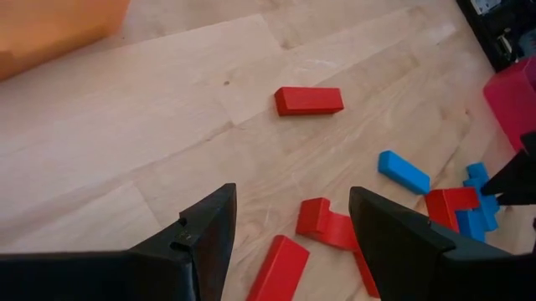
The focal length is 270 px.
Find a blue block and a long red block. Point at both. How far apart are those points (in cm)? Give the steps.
Blue block: pixel (395, 167), depth ≈ 31.3 cm
Long red block: pixel (450, 200), depth ≈ 34.1 cm
Difference in the image plane ≈ 9.4 cm
Depth difference = 34.1 - 31.3 = 2.8 cm
Straight-line distance = sqrt(difference in the image plane^2 + depth difference^2) = sqrt(9.4^2 + 2.8^2) = 9.8 cm
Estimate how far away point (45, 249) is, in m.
0.158
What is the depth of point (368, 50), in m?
0.372
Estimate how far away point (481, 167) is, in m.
0.415
